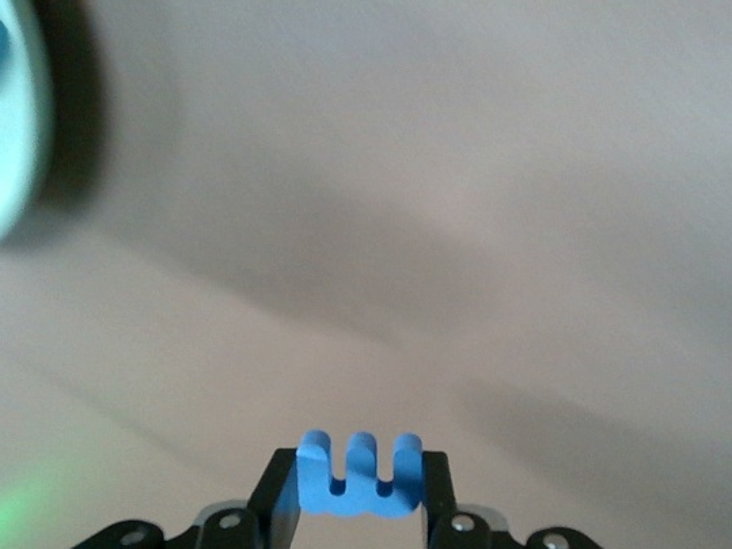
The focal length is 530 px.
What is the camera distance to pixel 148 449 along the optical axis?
1.071 feet

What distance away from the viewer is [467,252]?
21.5 centimetres

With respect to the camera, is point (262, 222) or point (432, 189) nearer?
point (432, 189)

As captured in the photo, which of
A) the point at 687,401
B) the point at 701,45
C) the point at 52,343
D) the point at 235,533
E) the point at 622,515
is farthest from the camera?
the point at 52,343

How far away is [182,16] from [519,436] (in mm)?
231

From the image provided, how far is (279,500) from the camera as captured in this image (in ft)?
0.443

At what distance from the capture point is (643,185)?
185 millimetres

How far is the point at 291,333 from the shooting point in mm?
259

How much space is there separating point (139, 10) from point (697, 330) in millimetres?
257

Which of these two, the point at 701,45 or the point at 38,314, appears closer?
the point at 701,45

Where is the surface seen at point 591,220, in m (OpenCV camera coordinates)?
(0.085, -0.020, 0.195)

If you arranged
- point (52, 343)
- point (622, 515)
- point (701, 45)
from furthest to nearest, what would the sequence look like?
point (52, 343) > point (622, 515) > point (701, 45)

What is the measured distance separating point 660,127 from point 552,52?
0.045 meters

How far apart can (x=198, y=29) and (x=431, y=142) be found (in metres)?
0.104

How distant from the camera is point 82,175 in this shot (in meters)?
0.262

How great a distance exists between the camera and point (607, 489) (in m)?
0.235

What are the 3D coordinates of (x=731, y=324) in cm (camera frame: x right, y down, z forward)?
(13.9, 1.9, 19.2)

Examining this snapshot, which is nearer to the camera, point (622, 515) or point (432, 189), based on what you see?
point (432, 189)

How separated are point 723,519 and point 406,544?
159mm

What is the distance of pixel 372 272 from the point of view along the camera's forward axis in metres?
0.232

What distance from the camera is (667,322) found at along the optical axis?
0.199 meters

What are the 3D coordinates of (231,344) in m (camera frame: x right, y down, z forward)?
(-0.069, 0.036, 0.273)

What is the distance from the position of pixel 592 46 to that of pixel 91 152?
22.1cm
